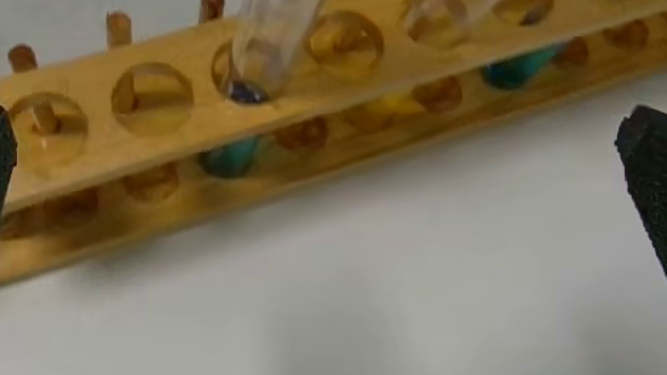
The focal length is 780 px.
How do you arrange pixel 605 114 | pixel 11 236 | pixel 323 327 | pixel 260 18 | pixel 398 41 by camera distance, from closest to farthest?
pixel 260 18, pixel 398 41, pixel 11 236, pixel 323 327, pixel 605 114

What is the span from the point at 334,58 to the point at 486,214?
0.115m

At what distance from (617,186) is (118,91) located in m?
0.215

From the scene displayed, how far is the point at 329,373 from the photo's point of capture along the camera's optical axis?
285mm

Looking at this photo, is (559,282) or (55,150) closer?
(55,150)

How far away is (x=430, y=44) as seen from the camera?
0.235 metres

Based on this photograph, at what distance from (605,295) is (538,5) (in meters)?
0.125

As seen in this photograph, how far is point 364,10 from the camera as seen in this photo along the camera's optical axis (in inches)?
9.12

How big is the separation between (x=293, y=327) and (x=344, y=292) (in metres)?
0.023

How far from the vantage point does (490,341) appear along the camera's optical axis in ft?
0.987

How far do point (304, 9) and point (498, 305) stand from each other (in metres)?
0.167

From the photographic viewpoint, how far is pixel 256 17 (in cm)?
19.0

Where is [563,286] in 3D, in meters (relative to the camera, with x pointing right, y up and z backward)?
(0.088, -0.038, -0.314)

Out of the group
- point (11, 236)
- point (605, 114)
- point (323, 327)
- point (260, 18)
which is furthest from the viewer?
point (605, 114)

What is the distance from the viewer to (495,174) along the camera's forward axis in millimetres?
323

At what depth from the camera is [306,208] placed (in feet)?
0.991

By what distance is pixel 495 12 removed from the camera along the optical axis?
252 millimetres

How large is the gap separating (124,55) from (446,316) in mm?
158

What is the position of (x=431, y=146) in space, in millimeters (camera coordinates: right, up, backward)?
(39, 17, -321)

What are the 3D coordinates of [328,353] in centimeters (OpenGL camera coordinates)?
(-0.3, -6.0, -28.7)

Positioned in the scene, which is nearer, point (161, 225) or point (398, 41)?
point (398, 41)

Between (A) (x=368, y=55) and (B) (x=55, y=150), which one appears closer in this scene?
(B) (x=55, y=150)

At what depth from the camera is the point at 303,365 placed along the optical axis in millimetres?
284
